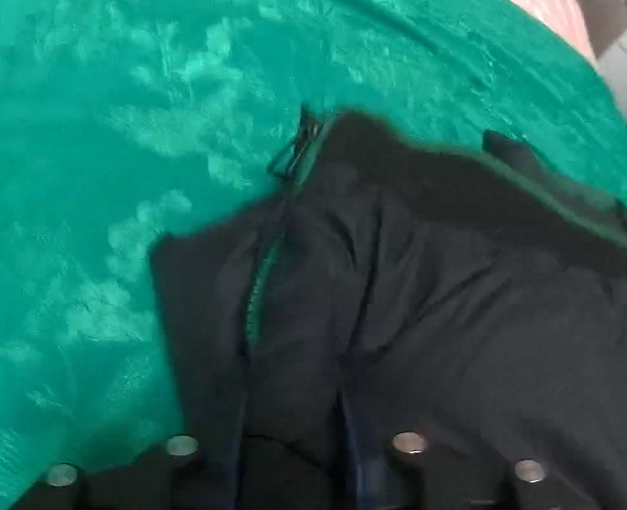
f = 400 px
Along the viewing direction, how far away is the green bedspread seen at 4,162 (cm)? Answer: ~17.1 cm
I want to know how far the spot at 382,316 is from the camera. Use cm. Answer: ~15.4 cm
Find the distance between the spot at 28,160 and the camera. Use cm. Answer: ~17.7 cm
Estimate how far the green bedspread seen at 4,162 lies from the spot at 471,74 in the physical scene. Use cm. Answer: ~46.5 cm
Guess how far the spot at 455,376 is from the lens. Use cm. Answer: ~14.7 cm
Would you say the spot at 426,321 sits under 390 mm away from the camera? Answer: yes
